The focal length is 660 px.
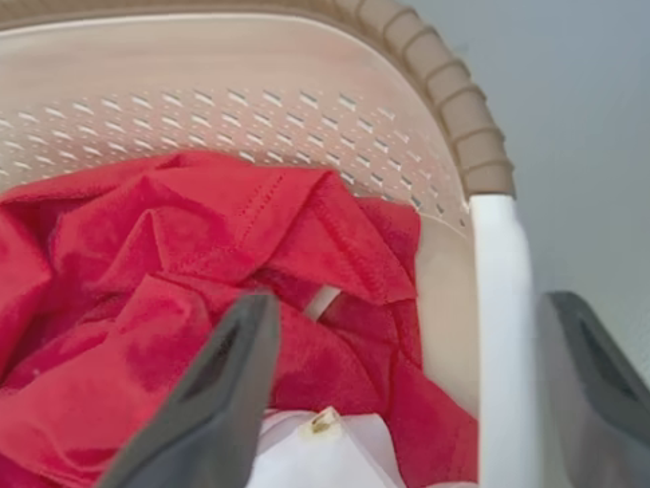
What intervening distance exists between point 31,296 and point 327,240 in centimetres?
10.5

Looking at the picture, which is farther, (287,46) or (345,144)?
(345,144)

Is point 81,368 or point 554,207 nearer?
point 81,368

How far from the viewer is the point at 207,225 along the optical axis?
0.777 ft

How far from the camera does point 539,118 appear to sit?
10.37 inches

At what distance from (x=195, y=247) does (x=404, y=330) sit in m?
0.085

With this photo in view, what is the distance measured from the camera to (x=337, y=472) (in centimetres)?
21.4

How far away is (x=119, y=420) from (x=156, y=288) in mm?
42

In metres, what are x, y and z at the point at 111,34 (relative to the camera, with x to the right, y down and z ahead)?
(-0.058, -0.058, 0.186)

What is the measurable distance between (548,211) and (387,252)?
0.233 feet

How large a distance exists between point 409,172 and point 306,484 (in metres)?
0.109

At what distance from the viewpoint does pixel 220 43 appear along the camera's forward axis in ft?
0.597

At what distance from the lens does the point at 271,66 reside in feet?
0.610

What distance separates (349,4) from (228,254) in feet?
0.368

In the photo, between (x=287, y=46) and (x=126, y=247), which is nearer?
(x=287, y=46)

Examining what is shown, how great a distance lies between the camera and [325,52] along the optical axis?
172mm

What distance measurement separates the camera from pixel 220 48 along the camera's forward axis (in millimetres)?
184

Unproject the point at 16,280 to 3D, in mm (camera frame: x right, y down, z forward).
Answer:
(-107, 13, 238)

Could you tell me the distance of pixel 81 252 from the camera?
0.794 ft

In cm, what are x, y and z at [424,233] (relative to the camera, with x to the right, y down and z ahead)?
(3.9, -0.4, 24.8)

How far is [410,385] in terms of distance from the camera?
0.808 feet
